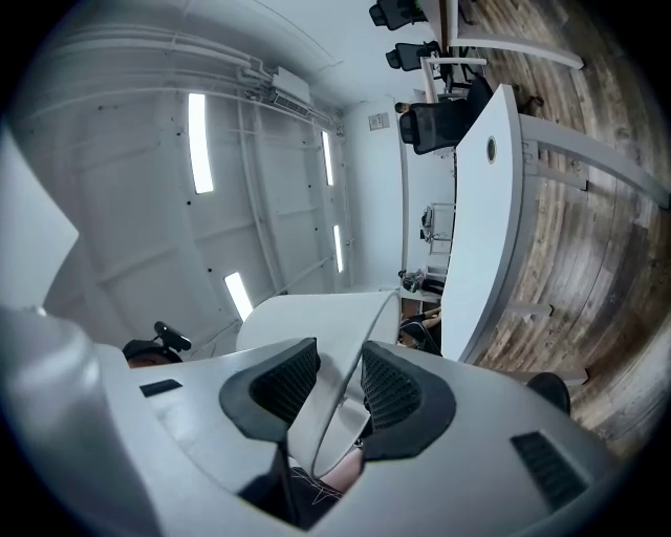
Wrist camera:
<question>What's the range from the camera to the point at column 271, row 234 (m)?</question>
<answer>Approximately 2.734 m.</answer>
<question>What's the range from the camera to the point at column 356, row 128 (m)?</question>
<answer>Approximately 3.493 m.</answer>
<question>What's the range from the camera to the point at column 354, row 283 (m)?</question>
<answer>Approximately 5.545 m.</answer>
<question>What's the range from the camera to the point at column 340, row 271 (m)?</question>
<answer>Approximately 3.993 m.</answer>
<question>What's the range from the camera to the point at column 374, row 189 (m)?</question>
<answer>Approximately 4.030 m.</answer>
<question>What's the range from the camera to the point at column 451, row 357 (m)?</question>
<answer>Approximately 0.437 m.</answer>
